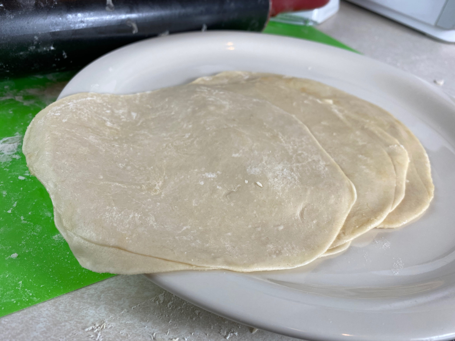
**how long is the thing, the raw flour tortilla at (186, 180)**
8 inches

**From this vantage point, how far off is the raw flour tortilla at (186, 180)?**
13 inches

